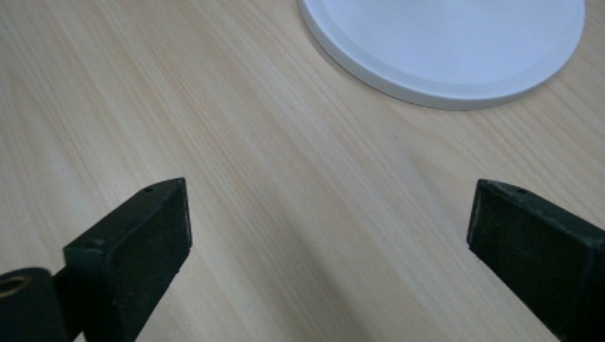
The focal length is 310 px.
Of point (443,80) and point (179,275), which one is farther from the camera?
=> Point (443,80)
Depth reading at point (405,124)?
=> 19.6 centimeters
From where the camera is, is point (375,284) the more distant one compared to point (144,107)?
=> No
How much is the distance from point (314,215) to point (144,107)?
=> 12.3 centimeters
Depth to point (340,188), please.
=> 18.1 centimeters
What's the range from the camera to point (314,215)?
=> 17.5 centimeters
What distance is there between point (405,124) and point (179,275)?
=> 15.8 centimeters
